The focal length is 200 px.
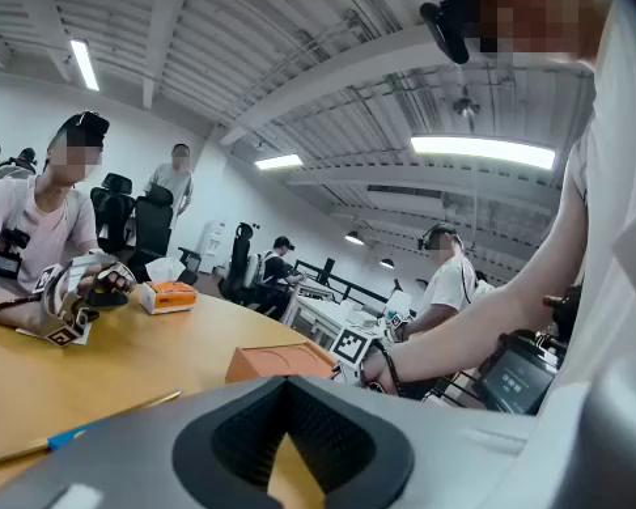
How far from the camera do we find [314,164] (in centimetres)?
443.7

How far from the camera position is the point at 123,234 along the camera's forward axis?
5.687 ft

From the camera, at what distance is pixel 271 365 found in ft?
1.23

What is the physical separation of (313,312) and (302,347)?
3.266ft

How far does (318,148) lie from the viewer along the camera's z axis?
3.80 m

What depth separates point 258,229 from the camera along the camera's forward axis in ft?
16.36

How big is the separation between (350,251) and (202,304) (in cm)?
503.3

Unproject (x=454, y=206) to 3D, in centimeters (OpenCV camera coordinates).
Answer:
(255.1, -93.5, 344.3)

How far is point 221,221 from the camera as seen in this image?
4251 mm

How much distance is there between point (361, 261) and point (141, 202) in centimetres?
497.5

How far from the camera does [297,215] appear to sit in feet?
18.10

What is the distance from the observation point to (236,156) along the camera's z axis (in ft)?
14.26

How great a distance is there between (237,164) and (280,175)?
4.053 ft

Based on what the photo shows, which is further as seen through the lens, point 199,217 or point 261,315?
point 199,217

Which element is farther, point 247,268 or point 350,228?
point 350,228

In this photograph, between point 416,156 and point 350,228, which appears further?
point 350,228

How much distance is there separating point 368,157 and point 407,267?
2823 millimetres

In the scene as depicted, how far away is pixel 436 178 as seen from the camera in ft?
9.49

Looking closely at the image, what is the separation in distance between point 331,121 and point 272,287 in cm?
272.0

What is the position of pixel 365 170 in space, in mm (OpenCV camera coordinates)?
(929, -1590, 3718)

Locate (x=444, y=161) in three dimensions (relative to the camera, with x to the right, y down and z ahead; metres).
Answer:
(1.927, -1.416, 2.744)

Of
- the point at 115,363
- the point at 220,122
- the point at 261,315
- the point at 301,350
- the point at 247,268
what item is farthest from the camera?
the point at 220,122

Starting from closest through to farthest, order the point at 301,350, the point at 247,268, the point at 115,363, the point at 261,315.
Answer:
the point at 115,363, the point at 301,350, the point at 261,315, the point at 247,268
